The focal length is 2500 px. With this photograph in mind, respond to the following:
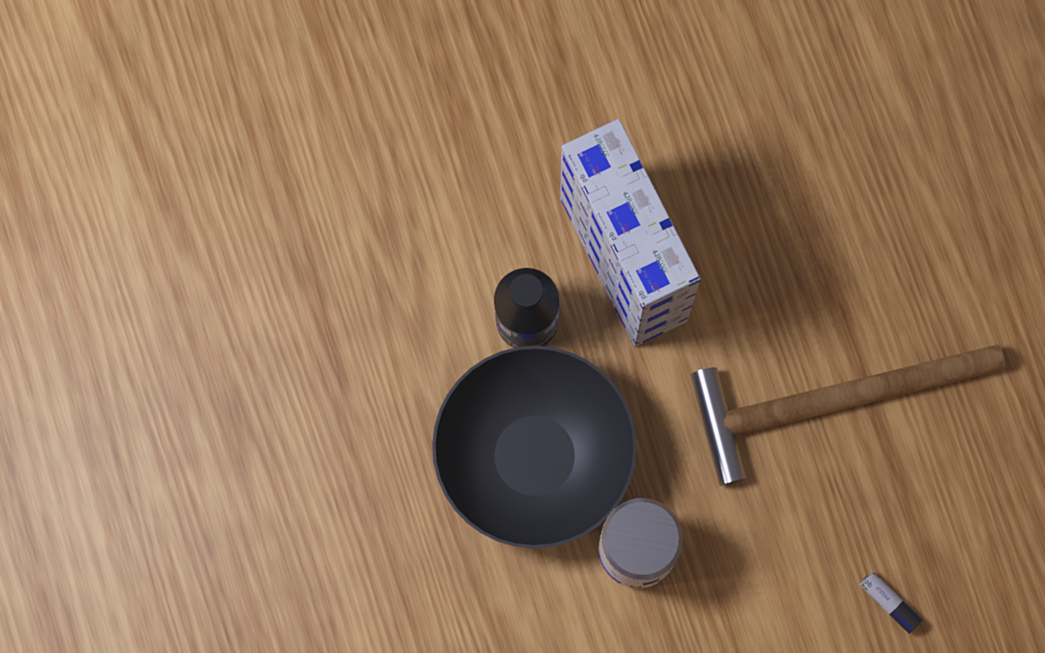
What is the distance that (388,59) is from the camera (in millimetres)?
2458

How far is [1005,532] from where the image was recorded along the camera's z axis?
2369 millimetres

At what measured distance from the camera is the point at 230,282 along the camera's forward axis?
7.935 ft

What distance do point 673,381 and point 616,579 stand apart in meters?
0.202

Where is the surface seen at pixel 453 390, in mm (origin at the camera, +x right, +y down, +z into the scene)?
(-64, 60, 2325)

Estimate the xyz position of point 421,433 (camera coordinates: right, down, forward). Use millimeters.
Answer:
(-97, 102, 2390)

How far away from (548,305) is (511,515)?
212 millimetres

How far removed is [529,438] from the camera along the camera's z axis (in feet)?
7.823

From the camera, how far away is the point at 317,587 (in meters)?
2.365

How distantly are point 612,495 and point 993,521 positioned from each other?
1.199 ft

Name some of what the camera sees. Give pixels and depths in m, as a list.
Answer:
- box [627, 233]: 2.209 m
- bottle [526, 308]: 2.269 m

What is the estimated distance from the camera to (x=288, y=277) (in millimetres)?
2419

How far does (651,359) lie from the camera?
7.879 ft

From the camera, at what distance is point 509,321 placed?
229.8 cm

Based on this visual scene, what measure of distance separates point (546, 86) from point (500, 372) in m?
0.296
